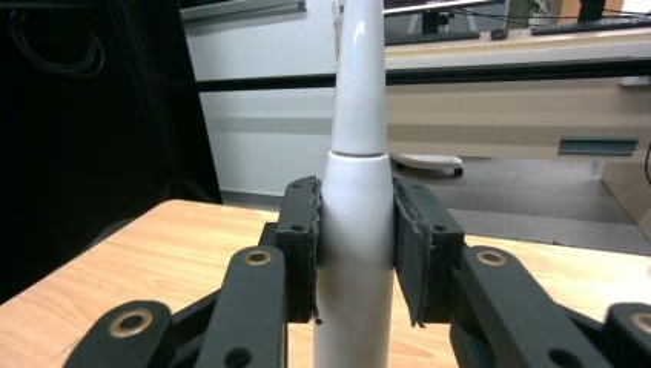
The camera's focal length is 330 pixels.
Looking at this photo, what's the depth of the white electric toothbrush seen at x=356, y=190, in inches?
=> roughly 3.5 inches
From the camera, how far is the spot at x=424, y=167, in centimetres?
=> roughly 188.0 centimetres
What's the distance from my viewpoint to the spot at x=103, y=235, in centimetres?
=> roughly 134.3 centimetres
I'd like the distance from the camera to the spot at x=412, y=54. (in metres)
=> roughly 1.199 metres
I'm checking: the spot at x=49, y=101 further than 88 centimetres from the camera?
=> yes
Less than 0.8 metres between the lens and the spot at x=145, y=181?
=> no
